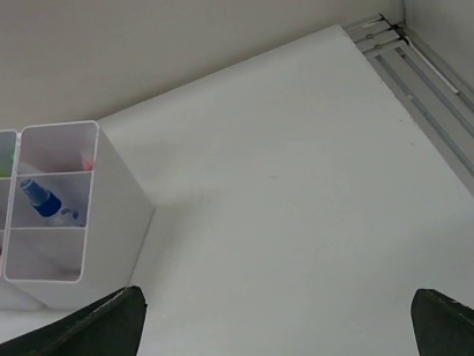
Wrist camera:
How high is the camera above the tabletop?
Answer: approximately 15.2 in
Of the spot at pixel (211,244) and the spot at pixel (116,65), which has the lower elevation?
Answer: the spot at pixel (211,244)
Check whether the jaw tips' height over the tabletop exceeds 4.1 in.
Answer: yes
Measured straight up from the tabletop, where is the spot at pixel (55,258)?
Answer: approximately 1.2 in
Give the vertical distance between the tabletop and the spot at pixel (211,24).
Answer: approximately 2.6 in
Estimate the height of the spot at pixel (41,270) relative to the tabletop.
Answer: approximately 1.3 in
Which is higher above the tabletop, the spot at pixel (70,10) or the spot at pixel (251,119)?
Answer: the spot at pixel (70,10)
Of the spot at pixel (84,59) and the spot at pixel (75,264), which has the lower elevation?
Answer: the spot at pixel (75,264)
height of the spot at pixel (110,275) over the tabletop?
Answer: approximately 1.4 in
